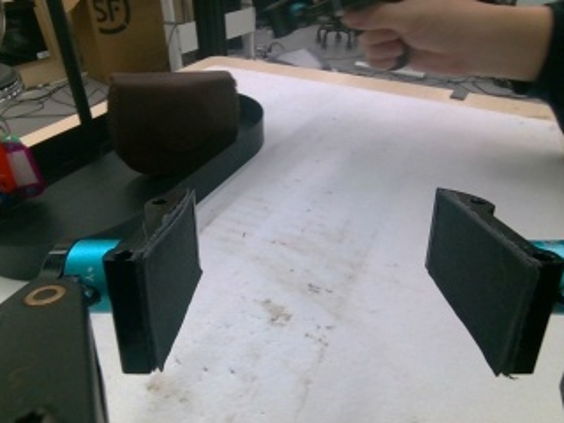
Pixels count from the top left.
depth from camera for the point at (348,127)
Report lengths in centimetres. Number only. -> 44.2
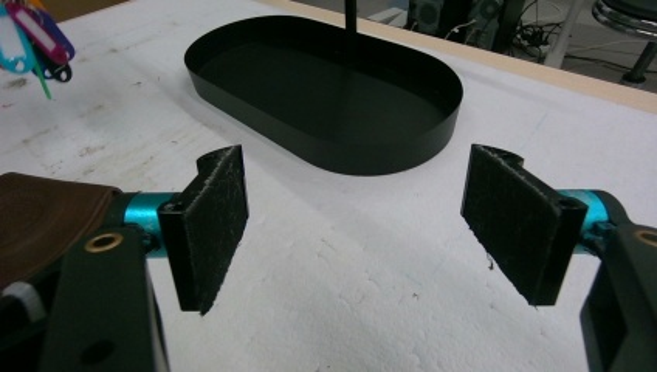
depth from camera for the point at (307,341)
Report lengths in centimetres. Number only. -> 16.9
